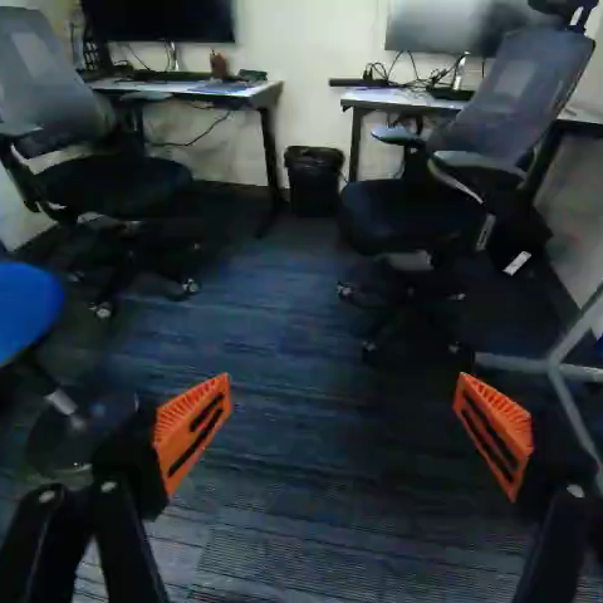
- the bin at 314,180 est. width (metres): 0.33
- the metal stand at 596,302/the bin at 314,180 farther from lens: bin
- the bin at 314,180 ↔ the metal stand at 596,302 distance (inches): 63
